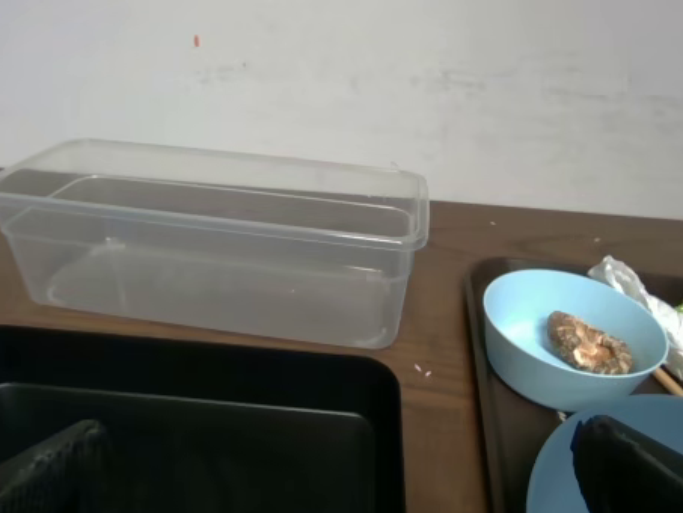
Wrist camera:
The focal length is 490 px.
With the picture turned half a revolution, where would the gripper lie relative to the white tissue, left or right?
right
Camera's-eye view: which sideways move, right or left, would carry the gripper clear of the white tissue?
left
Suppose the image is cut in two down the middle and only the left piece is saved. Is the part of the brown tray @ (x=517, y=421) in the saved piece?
no
